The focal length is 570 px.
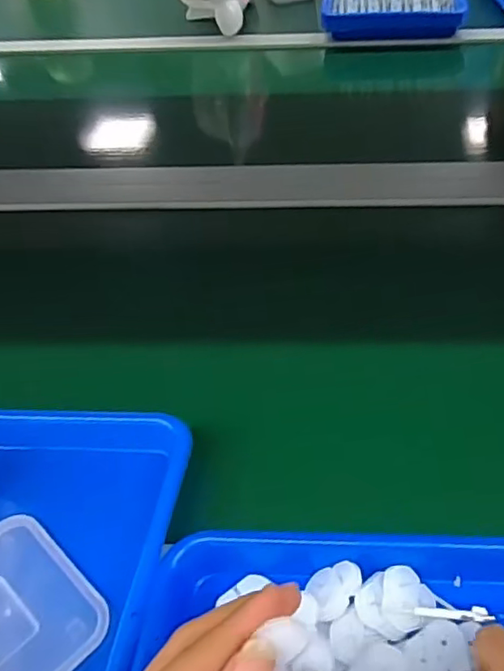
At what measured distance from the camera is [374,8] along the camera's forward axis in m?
0.978

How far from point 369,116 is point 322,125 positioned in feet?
0.306

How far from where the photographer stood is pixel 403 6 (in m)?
0.962

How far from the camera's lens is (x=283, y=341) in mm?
768

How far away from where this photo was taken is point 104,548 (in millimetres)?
410

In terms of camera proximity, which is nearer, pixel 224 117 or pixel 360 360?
pixel 360 360

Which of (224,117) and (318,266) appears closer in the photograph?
(318,266)

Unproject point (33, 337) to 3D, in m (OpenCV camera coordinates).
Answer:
(-0.208, 0.002, 0.609)

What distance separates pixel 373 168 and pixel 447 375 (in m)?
0.296

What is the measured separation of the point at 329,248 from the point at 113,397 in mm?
336

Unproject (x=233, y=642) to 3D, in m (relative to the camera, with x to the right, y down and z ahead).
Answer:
(-0.006, 0.125, 0.239)

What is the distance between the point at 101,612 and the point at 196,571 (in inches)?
2.44

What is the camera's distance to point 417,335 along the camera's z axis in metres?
0.757

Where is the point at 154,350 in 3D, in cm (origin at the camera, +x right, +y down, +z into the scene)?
(-10.8, 1.7, 70.1)

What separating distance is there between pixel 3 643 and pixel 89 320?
0.361 m

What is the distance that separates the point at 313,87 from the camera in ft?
3.600

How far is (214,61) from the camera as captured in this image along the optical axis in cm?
107.0

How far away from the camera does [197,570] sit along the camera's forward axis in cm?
36.6

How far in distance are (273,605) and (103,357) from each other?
1.472ft

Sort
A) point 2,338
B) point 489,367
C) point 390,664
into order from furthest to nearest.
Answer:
point 489,367 > point 2,338 > point 390,664

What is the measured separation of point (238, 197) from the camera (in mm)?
783

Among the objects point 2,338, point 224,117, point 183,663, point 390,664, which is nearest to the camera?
point 183,663

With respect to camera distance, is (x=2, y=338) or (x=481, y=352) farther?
(x=481, y=352)
